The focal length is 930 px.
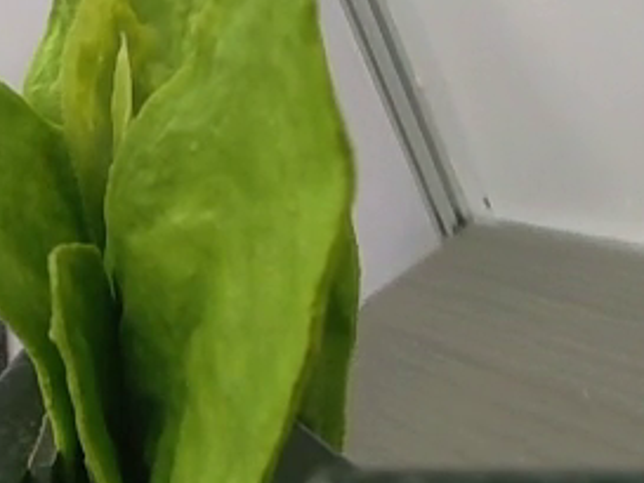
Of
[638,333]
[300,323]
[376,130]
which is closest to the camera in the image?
[300,323]

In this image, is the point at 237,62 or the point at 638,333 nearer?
the point at 237,62

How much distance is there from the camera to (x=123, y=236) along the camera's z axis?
98 millimetres

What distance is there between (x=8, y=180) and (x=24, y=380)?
2.4cm

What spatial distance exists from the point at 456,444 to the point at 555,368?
94 mm

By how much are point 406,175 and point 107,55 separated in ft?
2.87

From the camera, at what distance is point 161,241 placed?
0.09 metres

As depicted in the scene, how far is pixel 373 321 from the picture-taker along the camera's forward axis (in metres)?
0.86

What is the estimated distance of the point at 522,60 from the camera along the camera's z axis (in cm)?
82.1

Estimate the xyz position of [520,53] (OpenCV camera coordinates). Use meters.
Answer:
(0.162, -0.159, 0.820)

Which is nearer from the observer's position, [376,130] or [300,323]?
[300,323]

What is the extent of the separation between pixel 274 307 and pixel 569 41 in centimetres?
73.6

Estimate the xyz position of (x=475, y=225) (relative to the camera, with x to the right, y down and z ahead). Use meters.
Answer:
(0.145, -0.017, 0.950)

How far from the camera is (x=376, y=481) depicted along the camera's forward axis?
0.04 metres

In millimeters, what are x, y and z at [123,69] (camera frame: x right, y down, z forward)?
(-25, -22, 116)

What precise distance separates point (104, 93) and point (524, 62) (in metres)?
0.74

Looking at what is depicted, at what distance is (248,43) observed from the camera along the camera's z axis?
8.1cm

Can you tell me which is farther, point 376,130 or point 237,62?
point 376,130

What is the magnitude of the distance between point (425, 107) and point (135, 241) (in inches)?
34.37

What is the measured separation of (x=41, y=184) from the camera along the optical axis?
4.12 inches

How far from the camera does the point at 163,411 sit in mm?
93

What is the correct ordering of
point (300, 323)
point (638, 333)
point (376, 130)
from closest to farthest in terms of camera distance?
point (300, 323)
point (638, 333)
point (376, 130)

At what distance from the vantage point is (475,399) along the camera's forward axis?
70.7 cm
